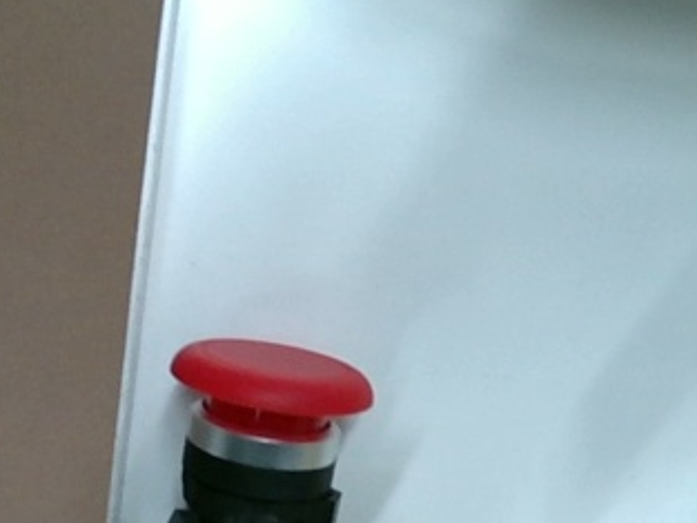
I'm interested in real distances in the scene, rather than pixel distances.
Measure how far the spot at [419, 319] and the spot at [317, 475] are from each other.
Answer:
The segment joining the spot at [419, 319] and the spot at [317, 475] has a length of 54 millimetres.
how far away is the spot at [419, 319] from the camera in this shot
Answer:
The range from the camera to the spot at [419, 319] is 248 millimetres.
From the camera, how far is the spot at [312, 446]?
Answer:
The spot at [312, 446] lies at roughly 224 millimetres from the camera.
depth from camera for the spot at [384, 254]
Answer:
Seen from the camera, the spot at [384, 254] lies at a depth of 246 millimetres.
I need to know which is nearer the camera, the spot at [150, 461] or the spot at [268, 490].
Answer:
Comparing how far the spot at [150, 461] and the spot at [268, 490] are from the camera, the nearer is the spot at [268, 490].
